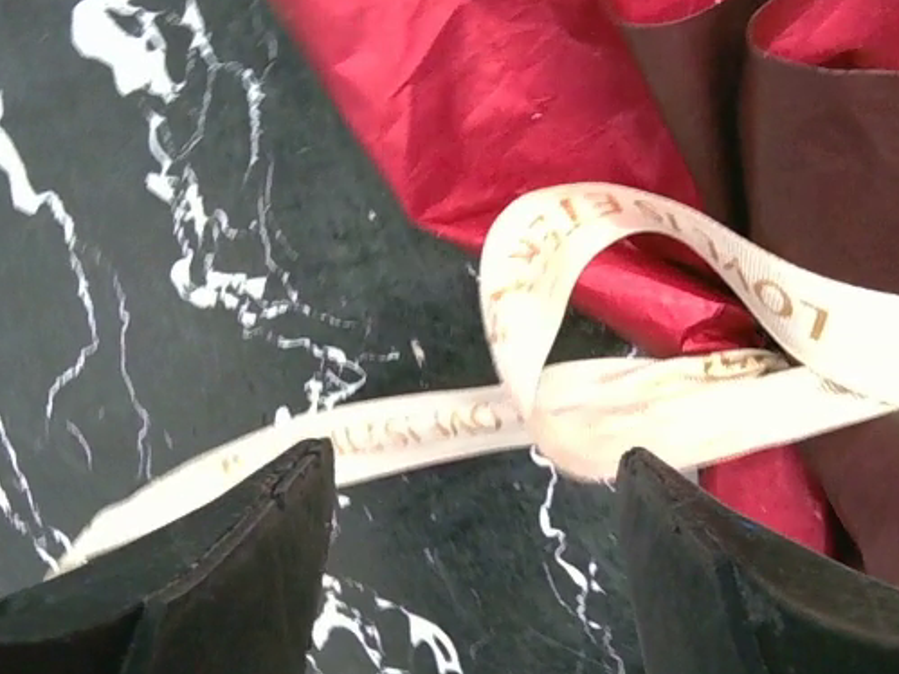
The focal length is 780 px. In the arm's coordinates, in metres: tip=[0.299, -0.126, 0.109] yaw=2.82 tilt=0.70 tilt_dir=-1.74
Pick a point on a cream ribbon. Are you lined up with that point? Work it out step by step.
Cream ribbon: pixel (892, 354)
Spot straight below the gripper: (508, 380)
Error right in the picture: about 0.083 m
Error up in the picture: about 0.018 m
Picture right, in the arm's axes = (cos(yaw), sin(yaw)) = (cos(2.82), sin(2.82)) = (-0.949, 0.316)
Picture up, in the arm's axes = (-sin(yaw), cos(yaw)) = (-0.316, -0.949)
Move = error right * picture right + error up * picture up = 0.083 * (-0.949, 0.316) + 0.018 * (-0.316, -0.949) = (-0.084, 0.009) m
Goal = tip + move = (0.299, -0.126) + (-0.084, 0.009) = (0.215, -0.117) m
Distance to move = sqrt((-0.084)^2 + 0.009^2) = 0.084 m
Lined up (within 0.02 m)? 0.084 >= 0.02, so no
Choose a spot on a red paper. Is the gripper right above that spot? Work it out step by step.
Red paper: pixel (451, 24)
Spot straight below the gripper: (508, 380)
Error right in the picture: about -0.011 m
Error up in the picture: about 0.090 m
Picture right, in the arm's axes = (cos(yaw), sin(yaw)) = (cos(2.82), sin(2.82)) = (-0.949, 0.316)
Picture up, in the arm's axes = (-sin(yaw), cos(yaw)) = (-0.316, -0.949)
Move = error right * picture right + error up * picture up = -0.011 * (-0.949, 0.316) + 0.090 * (-0.316, -0.949) = (-0.018, -0.089) m
Goal = tip + move = (0.299, -0.126) + (-0.018, -0.089) = (0.281, -0.215) m
Distance to move = sqrt((-0.018)^2 + (-0.089)^2) = 0.091 m
Lined up (within 0.02 m)? 0.091 >= 0.02, so no
